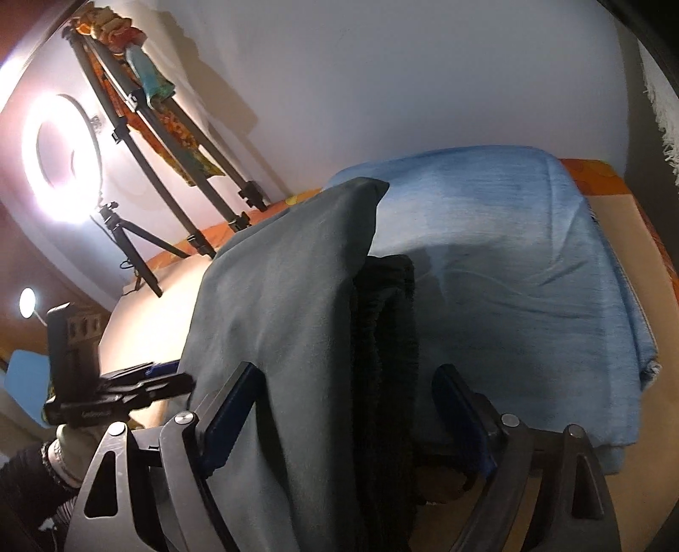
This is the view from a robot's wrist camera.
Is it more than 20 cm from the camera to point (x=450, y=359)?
No.
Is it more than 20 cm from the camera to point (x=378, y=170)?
Yes.
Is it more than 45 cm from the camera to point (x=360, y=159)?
No.
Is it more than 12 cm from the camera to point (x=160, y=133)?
Yes.
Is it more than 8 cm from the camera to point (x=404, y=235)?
Yes.
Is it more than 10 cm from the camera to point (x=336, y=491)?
No.
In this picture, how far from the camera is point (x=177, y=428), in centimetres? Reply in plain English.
The distance from the camera to point (x=177, y=428) is 6.2 cm.
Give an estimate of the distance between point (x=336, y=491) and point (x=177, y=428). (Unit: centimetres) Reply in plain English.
As the crow flies, point (x=336, y=491) to point (x=177, y=428) is 5.2 cm.
